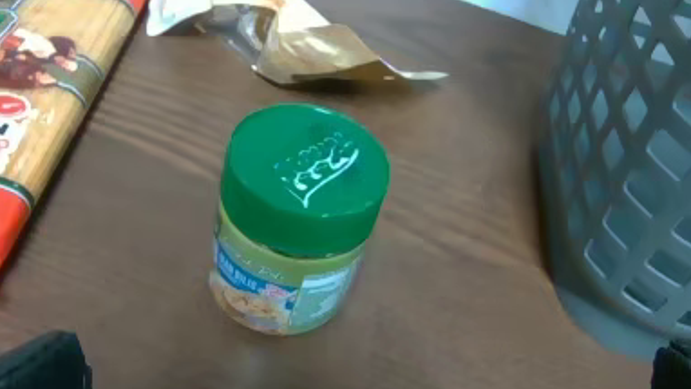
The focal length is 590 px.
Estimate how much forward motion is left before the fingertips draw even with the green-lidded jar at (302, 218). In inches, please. about 4.3 in
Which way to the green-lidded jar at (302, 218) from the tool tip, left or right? left
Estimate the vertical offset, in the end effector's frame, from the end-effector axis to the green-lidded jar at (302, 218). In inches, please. down 1.5 in
